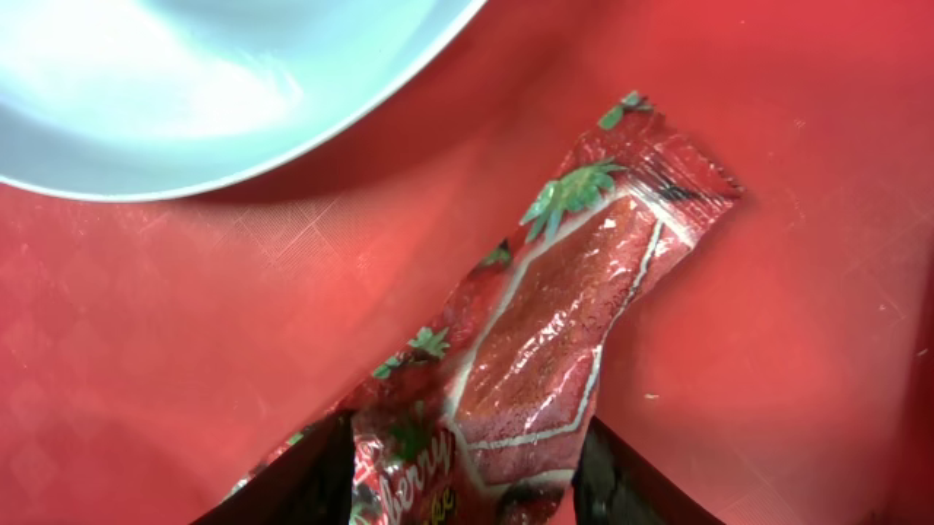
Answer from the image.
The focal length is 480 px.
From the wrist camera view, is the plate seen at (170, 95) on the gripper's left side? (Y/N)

Y

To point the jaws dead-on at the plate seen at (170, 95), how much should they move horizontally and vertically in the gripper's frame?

left: 2.6in, up: 2.4in

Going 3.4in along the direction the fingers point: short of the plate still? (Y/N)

N

